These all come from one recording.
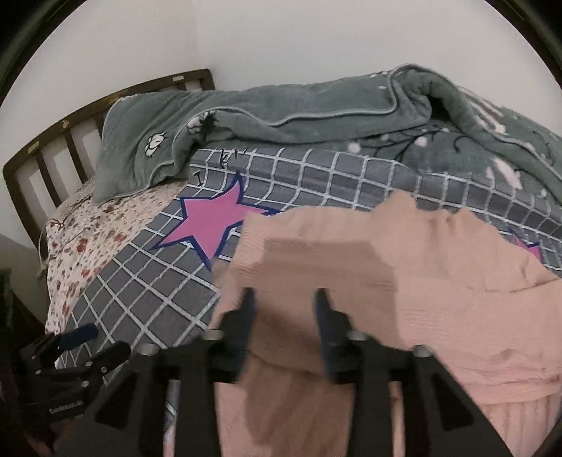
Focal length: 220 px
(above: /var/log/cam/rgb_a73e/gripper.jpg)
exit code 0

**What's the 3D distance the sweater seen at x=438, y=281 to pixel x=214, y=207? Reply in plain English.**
Best guess: 30.3 centimeters.

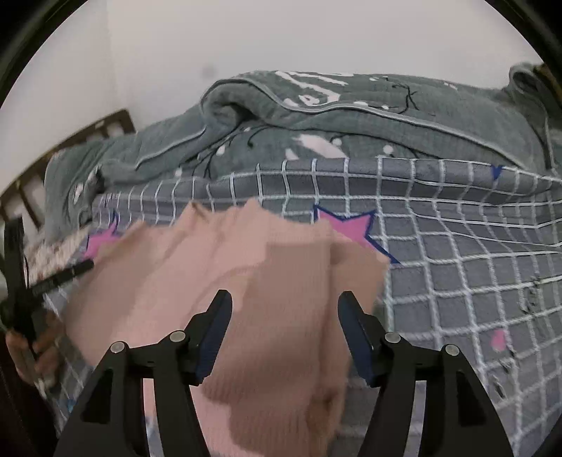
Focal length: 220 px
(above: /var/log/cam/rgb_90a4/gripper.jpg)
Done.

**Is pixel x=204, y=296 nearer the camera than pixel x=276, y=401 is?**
No.

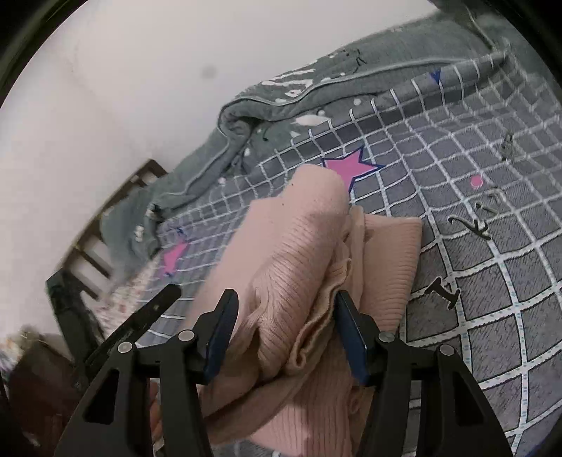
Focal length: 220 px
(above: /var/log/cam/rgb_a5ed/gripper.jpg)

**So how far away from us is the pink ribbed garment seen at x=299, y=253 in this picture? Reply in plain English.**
11.1 centimeters, roughly.

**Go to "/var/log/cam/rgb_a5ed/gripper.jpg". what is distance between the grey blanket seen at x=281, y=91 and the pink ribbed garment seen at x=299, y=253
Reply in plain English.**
Looks like 51.7 centimeters.

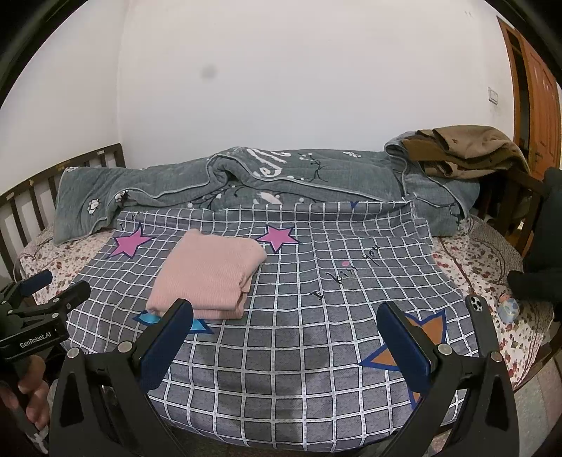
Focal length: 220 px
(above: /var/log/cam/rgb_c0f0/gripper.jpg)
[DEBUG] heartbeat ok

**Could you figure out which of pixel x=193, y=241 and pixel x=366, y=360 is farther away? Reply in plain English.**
That would be pixel x=193, y=241.

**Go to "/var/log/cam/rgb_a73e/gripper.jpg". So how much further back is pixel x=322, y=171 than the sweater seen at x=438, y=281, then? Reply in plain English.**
13.2 centimeters more distance.

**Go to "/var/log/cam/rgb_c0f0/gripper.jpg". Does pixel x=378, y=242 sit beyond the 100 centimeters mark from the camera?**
No.

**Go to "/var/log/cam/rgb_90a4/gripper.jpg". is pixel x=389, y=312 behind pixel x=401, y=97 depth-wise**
No.

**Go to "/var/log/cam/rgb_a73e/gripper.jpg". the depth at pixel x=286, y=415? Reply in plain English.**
Its depth is about 10.4 centimeters.

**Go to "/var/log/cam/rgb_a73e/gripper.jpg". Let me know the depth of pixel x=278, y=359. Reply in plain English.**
13.6 centimeters.

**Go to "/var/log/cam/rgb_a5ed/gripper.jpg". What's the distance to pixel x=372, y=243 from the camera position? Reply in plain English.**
About 16.5 centimeters.

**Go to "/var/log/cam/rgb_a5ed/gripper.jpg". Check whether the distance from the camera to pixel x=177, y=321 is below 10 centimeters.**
No.

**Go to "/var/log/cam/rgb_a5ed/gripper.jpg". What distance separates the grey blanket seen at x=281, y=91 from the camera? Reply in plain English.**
I'd estimate 45.9 centimeters.

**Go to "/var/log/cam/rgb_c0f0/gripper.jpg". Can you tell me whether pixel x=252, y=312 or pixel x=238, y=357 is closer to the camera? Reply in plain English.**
Pixel x=238, y=357 is nearer.

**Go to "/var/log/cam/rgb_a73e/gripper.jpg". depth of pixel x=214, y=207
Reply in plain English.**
It's 31.1 centimeters away.

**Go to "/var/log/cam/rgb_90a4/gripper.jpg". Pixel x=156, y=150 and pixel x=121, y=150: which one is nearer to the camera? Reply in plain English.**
The closer one is pixel x=156, y=150.

